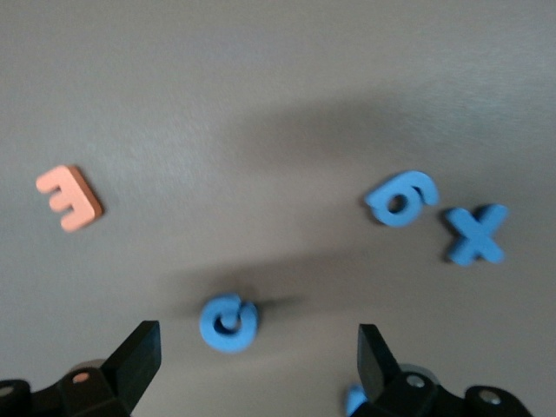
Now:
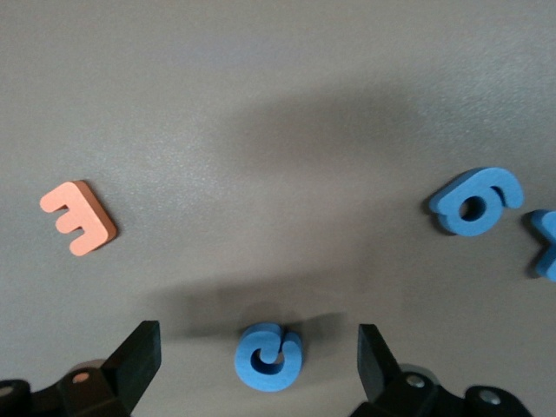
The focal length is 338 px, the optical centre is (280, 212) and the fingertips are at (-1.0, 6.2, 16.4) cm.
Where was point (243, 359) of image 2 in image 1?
[207, 324]
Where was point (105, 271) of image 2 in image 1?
[91, 245]
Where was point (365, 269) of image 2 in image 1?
[312, 252]
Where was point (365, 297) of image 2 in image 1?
[312, 275]
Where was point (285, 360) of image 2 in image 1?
[242, 325]
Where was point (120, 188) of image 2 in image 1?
[106, 173]
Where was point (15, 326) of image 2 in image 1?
[8, 290]
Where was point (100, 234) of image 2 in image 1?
[88, 213]
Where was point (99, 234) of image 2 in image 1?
[87, 213]
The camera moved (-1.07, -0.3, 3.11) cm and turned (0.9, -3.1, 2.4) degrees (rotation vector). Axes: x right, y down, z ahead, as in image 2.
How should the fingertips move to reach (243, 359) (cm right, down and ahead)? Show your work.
Match in image 1: (207, 324)
Lens distortion: small
Corrected for the turn = (207, 324) rotated by (-0.9, 3.1, -2.4) degrees = (230, 331)
Shift in y = 331 − 359 = -28 px
Pixels from centre = 331 − 212 = 119 px
Depth = (focal length × move down − pixels from centre × move ahead) ÷ shift = (338 × (-0.3) − 119 × 3.11) ÷ (-28) = (-101.4 − 370.09) ÷ (-28) = -471.49 ÷ (-28) = 16.8 cm
Right of the camera = (x − centre x) × depth ÷ focal length = (243 − 280) × 16.8 ÷ 338 = -1.8 cm
Down from the camera = (y − centre y) × depth ÷ focal length = (359 − 212) × 16.8 ÷ 338 = 7.3 cm
Offset = (right, down, depth) − fingertips = (-1.8, 7.3, 16.8) − (-1.0, 6.2, 16.4) = (-0.8, 1.1, 0.4) cm
Would closing now pinch that exact spot? maybe
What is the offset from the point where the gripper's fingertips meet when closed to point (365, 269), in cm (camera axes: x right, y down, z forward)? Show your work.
Match in image 1: (312, 252)
Lens distortion: small
Corrected for the turn = (312, 252) rotated by (-0.9, 3.1, -2.4) degrees = (332, 256)
Shift in x = 332 − 365 = -33 px
Pixels from centre = 332 − 280 = 52 px
Depth = (focal length × move right − pixels from centre × move ahead) ÷ shift = (338 × (-1.07) − 52 × 3.11) ÷ (-33) = (-361.66 − 161.72) ÷ (-33) = -523.38 ÷ (-33) = 15.9 cm
Right of the camera = (x − centre x) × depth ÷ focal length = (365 − 280) × 15.9 ÷ 338 = 4.0 cm
Down from the camera = (y − centre y) × depth ÷ focal length = (269 − 212) × 15.9 ÷ 338 = 2.7 cm
Offset = (right, down, depth) − fingertips = (4.0, 2.7, 15.9) − (-1.0, 6.2, 16.4) = (5.0, -3.5, -0.5) cm
Would closing now pinch that exact spot? no
